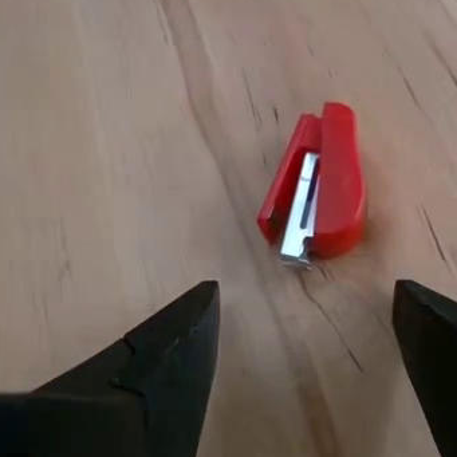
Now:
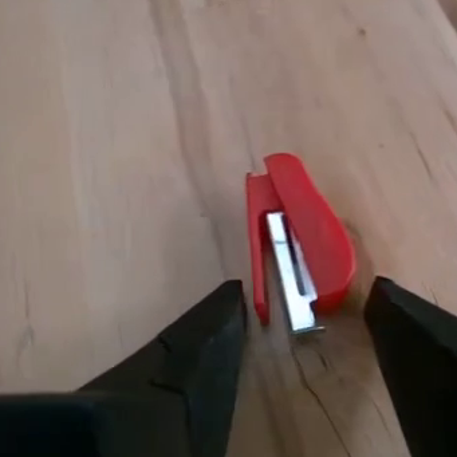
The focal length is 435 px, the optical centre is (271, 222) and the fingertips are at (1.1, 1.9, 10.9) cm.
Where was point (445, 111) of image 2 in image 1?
[431, 45]
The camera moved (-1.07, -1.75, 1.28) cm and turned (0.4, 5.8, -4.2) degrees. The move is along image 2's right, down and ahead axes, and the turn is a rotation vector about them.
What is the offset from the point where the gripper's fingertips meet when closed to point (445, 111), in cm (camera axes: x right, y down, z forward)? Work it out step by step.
In image 1: (431, 45)
Lens distortion: small
Corrected for the turn = (431, 45) rotated by (-0.4, -5.8, 4.2) degrees = (394, 64)
Parallax in x = 394 - 445 = -51 px
Pixels from centre = 394 - 271 = 123 px
Depth = (focal length · move right - pixels from centre · move ahead) / parallax = (435 · (-1.07) - 123 · 1.28) / (-51) = (-465.45 - 157.44) / (-51) = -622.89 / (-51) = 12.2 cm
Right of the camera = (x - centre x) · depth / focal length = (445 - 271) · 12.2 / 435 = 4.9 cm
Down from the camera = (y - centre y) · depth / focal length = (111 - 222) · 12.2 / 435 = -3.1 cm
From the fingertips = (right, down, depth) - fingertips = (4.9, -3.1, 12.2) - (1.1, 1.9, 10.9) = (3.8, -5.0, 1.3) cm
Between the fingers? no
